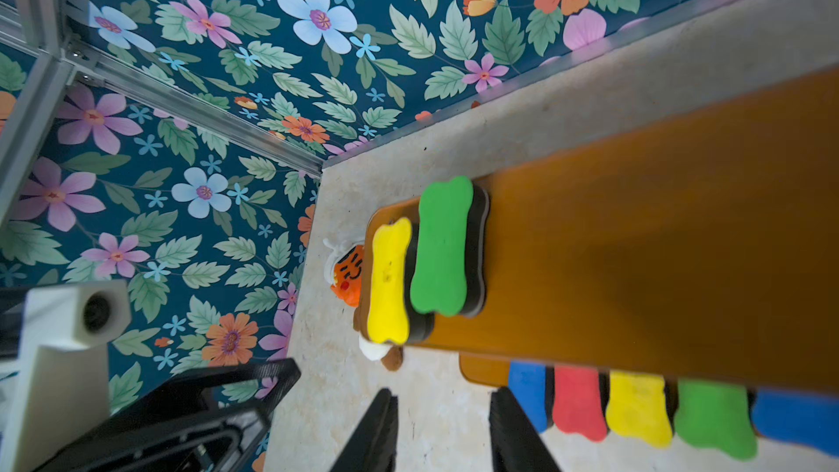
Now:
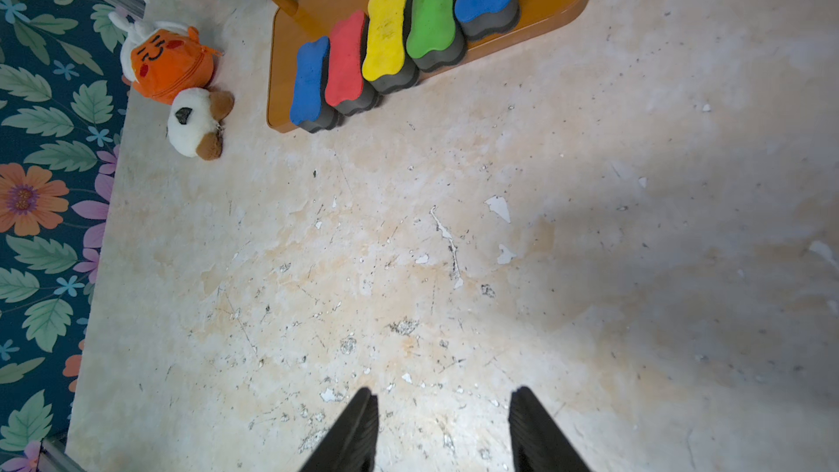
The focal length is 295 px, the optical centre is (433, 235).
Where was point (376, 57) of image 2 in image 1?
[626, 411]
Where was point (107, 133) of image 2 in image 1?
[285, 274]
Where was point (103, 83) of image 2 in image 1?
[286, 233]
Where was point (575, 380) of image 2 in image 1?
out of view
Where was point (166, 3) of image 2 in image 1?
[341, 180]
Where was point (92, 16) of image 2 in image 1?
[284, 182]
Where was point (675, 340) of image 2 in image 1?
out of view
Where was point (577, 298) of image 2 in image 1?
out of view
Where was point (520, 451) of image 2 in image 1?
on the gripper
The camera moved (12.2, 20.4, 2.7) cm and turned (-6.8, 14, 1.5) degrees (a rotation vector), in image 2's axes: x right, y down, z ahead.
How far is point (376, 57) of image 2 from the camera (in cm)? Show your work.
Match in image 1: (626, 411)
Lens distortion: small, but non-square pixels can throw off triangulation
Estimated depth ~ 21.0 cm
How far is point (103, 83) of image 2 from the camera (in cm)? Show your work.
Match in image 1: (286, 233)
Lens distortion: small, but non-square pixels can throw off triangulation
Estimated depth ~ 55.4 cm
